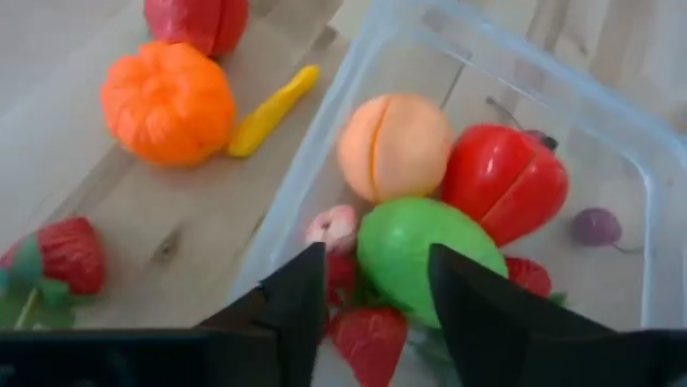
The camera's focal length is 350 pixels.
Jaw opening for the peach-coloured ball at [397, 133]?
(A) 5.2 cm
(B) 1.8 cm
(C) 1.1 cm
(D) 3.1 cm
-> (A) 5.2 cm
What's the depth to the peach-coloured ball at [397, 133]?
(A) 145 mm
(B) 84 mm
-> (A) 145 mm
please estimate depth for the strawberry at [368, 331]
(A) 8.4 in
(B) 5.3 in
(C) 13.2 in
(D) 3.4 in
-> (B) 5.3 in
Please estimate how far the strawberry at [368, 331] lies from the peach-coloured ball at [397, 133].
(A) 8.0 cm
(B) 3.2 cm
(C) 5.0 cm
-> (A) 8.0 cm
